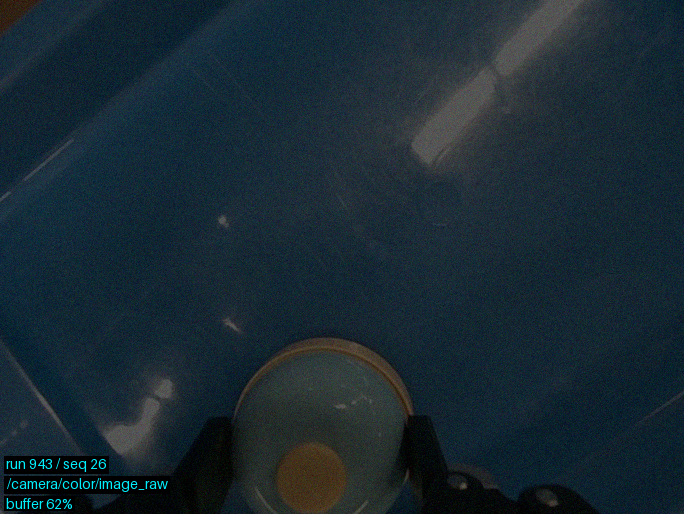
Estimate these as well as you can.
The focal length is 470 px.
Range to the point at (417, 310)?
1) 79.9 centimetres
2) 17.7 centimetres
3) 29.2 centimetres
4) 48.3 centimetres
2
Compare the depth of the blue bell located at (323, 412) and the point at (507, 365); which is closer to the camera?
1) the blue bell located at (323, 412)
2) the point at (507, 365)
1
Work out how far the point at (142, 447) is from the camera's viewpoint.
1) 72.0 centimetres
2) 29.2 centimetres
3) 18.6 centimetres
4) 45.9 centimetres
3
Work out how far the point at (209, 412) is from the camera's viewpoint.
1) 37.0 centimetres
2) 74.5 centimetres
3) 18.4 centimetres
3
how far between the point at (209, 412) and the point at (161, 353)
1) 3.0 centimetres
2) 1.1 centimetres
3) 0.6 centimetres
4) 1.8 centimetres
1
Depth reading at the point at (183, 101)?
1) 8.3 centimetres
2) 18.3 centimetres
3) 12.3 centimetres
2
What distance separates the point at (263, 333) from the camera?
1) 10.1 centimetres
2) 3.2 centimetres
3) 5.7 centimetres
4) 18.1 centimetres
4
